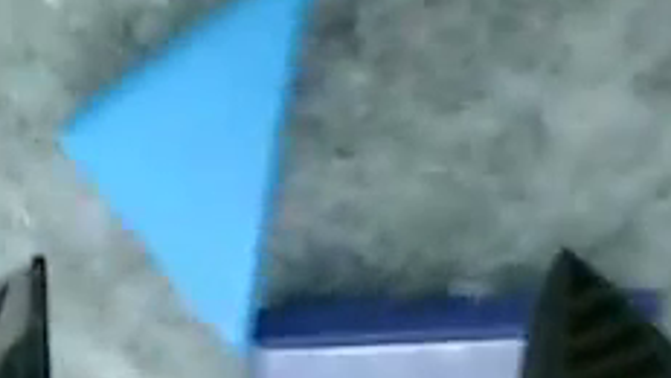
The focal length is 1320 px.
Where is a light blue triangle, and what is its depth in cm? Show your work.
Position in the image: (181, 143)
Endpoints: (81, 114), (278, 150)
Span in pixels = sqrt((278 - 81)^2 + (150 - 114)^2) = 200 px
Actual span: about 2.2 cm
Distance from the camera = focal length * actual span / span in pixels = 1320 * 2.2 / 200 = 14.5 cm
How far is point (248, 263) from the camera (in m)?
0.145
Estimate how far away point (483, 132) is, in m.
0.150
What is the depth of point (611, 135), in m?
0.150
